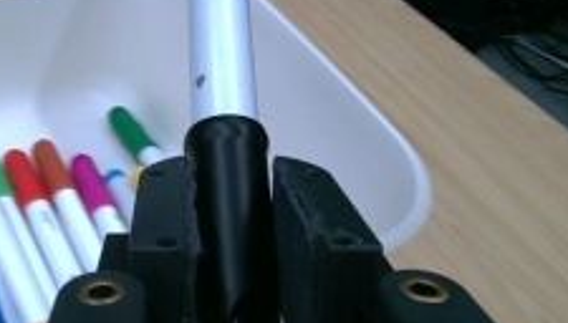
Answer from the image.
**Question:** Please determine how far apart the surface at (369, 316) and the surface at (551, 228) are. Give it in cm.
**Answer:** About 39.0 cm, straight-line.

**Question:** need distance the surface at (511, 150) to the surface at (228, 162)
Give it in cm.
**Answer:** I'd say 41.3 cm.

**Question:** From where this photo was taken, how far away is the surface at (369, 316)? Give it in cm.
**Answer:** It's 7.5 cm away.

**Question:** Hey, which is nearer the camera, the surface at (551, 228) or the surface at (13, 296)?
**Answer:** Looks like the surface at (13, 296).

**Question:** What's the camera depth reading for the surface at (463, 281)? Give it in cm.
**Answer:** Its depth is about 36.6 cm.

